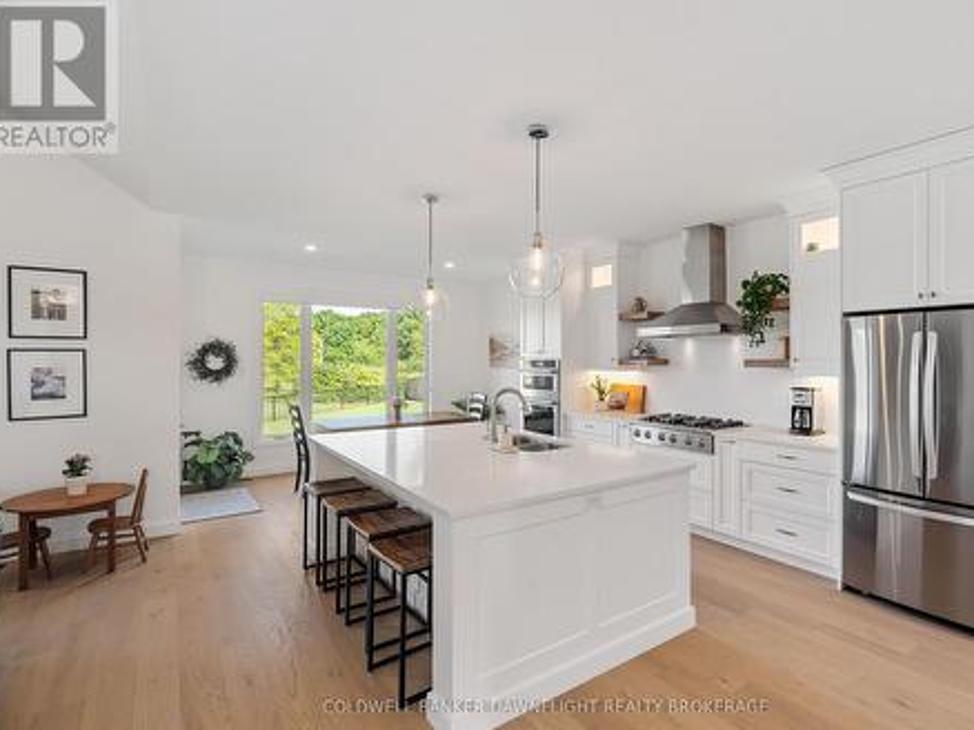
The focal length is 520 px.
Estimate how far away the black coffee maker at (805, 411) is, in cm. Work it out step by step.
Opposite edges: (803, 386), (803, 435)
Actual span ≈ 37.4 cm
Span in the image = 435 - 386 = 49 px
Depth = focal length * actual span / span in the image = 520 * 37.4 / 49 = 396.9 cm
